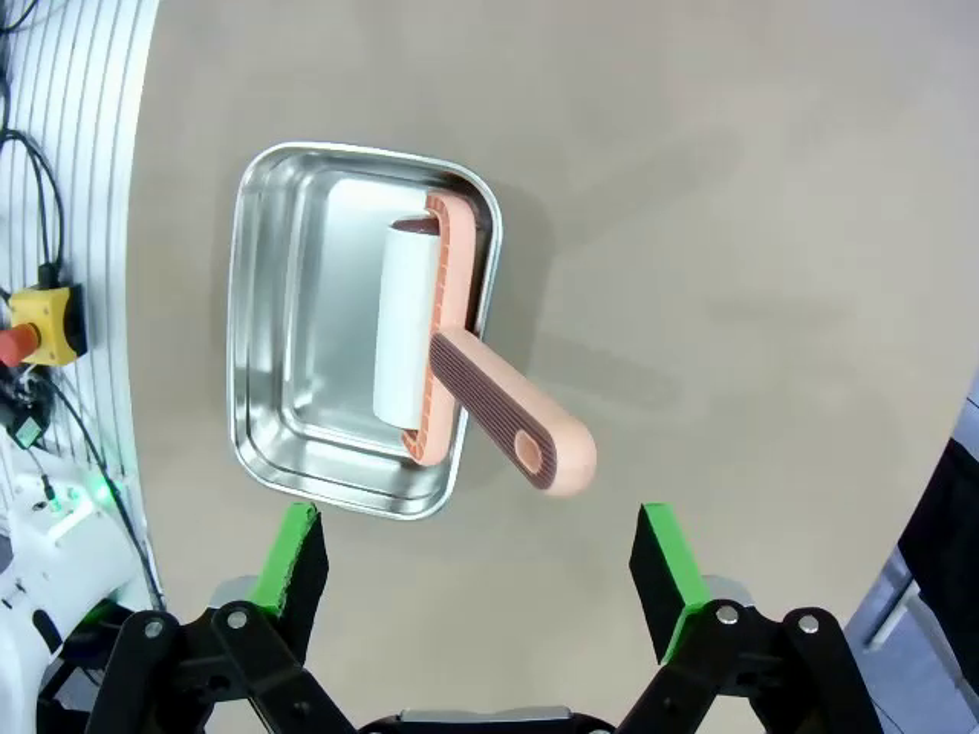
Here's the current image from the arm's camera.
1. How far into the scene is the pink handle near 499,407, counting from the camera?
Estimated at 19.4 cm.
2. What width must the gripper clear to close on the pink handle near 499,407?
2.5 cm or so.
